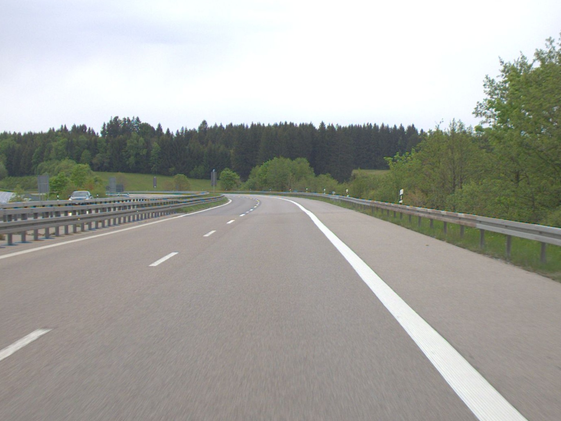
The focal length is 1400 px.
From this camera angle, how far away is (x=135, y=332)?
14728mm

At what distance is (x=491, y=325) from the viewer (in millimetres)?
15619

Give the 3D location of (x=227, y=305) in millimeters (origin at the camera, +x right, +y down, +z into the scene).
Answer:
(-688, 1217, 18204)

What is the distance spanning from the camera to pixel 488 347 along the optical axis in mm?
13548

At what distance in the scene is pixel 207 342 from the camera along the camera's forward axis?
13829 millimetres

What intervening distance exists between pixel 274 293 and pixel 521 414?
10600 millimetres

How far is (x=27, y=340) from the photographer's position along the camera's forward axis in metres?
14.0

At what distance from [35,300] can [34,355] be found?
616cm

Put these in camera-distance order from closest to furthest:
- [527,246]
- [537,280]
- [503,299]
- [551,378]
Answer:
[551,378], [503,299], [537,280], [527,246]

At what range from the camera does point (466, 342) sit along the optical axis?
1388 centimetres

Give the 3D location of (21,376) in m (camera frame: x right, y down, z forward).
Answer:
(-2.09, 1.33, 11.35)

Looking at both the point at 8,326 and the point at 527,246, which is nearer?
the point at 8,326

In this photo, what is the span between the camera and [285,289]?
2079 cm

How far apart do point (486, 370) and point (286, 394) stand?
229cm

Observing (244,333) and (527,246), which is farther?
(527,246)

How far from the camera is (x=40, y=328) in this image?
1517 centimetres

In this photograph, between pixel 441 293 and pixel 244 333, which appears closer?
pixel 244 333

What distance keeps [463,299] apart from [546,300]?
3.78 feet

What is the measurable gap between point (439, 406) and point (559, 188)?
1852 inches

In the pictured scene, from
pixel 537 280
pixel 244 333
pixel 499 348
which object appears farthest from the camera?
pixel 537 280

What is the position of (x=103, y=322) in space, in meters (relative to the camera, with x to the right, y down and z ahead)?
(-1.99, 1.25, 15.89)

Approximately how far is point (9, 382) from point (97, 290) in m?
9.70

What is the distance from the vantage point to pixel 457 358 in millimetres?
12610
